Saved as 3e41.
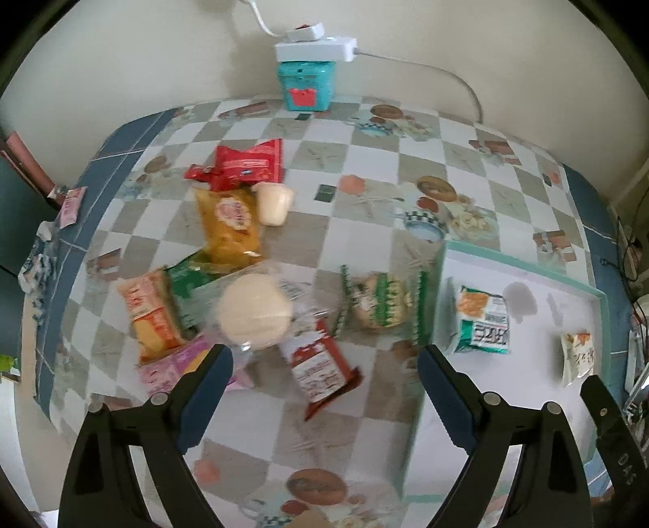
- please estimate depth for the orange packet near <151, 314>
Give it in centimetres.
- 18.6 cm
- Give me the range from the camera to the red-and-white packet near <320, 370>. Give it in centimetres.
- 17.5 cm
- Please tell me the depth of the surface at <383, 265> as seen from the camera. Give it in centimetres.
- 22.9 cm
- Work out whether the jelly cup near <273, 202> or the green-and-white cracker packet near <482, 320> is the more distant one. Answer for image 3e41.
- the jelly cup
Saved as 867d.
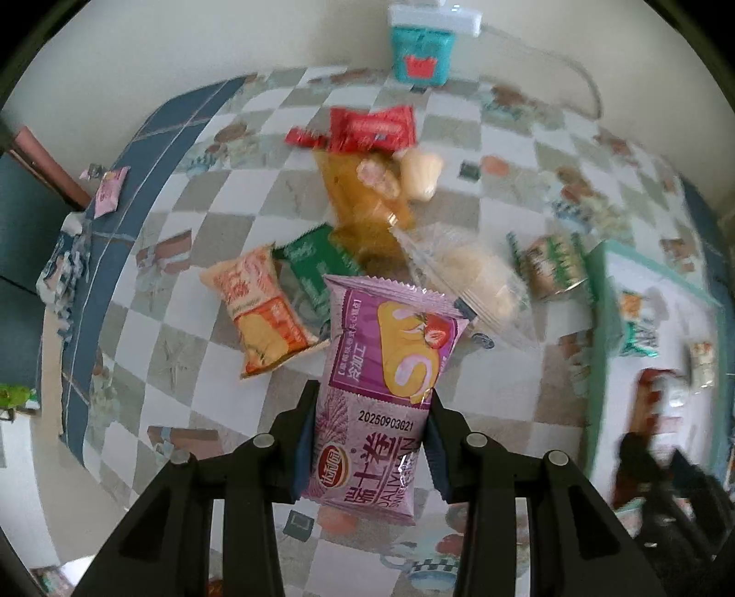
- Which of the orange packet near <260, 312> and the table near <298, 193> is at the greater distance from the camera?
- the table
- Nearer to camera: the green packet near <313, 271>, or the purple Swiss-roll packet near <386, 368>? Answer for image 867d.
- the purple Swiss-roll packet
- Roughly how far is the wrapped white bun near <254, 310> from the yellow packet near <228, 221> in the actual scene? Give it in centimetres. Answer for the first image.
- 9.0 cm
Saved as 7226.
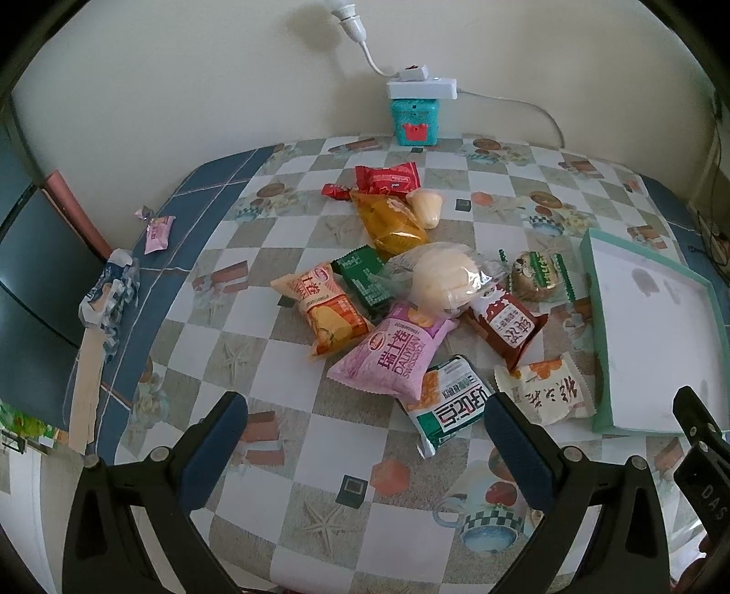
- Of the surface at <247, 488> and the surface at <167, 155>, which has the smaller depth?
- the surface at <247, 488>
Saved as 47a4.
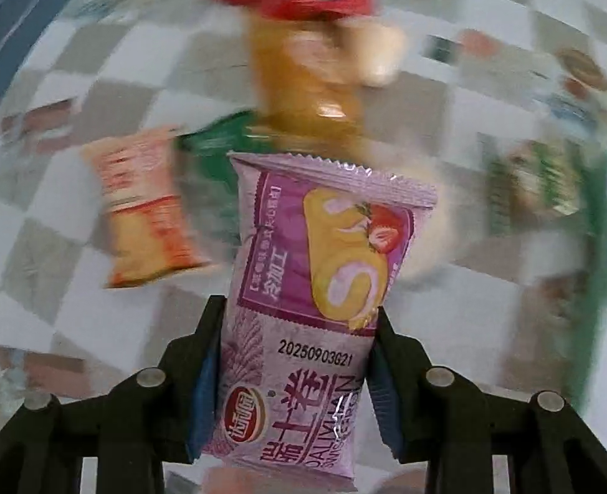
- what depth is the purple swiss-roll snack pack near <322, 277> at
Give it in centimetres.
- 9.1 cm
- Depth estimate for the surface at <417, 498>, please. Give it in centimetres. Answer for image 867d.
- 16.4 cm
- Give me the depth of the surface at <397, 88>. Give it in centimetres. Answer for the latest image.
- 23.1 cm
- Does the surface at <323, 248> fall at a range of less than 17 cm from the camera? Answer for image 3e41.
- no
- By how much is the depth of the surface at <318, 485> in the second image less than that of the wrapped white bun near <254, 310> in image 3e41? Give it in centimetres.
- 7.6 cm
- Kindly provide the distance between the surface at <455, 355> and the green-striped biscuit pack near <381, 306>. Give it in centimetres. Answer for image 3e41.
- 8.5 cm
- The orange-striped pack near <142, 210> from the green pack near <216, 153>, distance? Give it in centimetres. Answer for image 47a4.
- 5.1 cm
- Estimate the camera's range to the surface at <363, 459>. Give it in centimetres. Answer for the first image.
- 16.7 cm
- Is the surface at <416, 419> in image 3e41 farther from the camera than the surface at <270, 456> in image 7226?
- no
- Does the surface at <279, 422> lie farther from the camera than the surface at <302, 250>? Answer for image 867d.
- no
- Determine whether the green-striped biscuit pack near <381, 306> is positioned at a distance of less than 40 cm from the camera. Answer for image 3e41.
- yes
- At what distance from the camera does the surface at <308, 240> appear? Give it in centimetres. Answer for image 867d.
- 19.6 cm
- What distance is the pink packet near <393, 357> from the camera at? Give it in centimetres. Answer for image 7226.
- 18.1 cm
